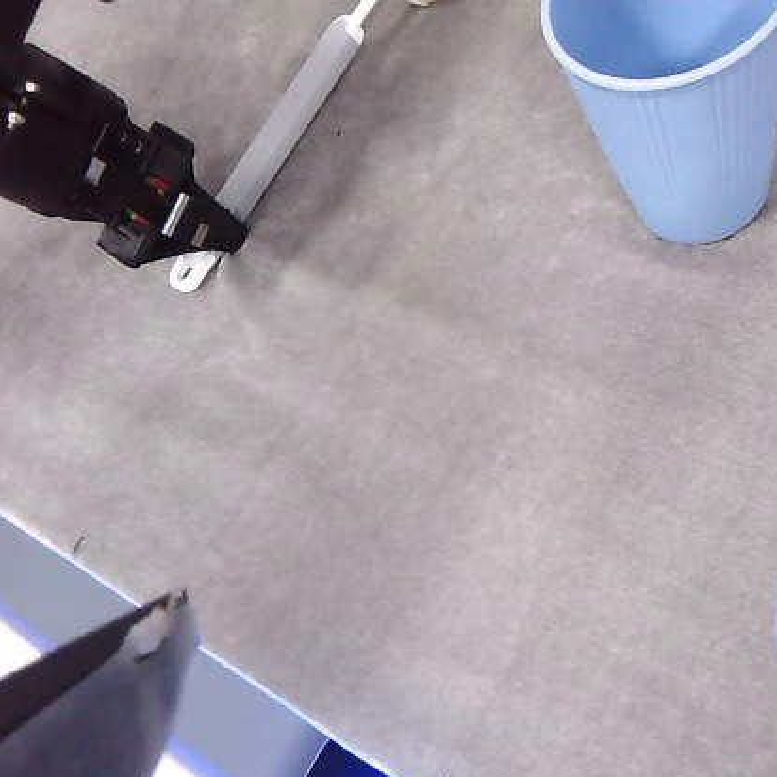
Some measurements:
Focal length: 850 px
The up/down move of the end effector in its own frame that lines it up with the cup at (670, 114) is 7 centimetres up.
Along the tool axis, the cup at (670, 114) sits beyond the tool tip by 17 centimetres.
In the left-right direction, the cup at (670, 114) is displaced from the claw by 6 centimetres right.
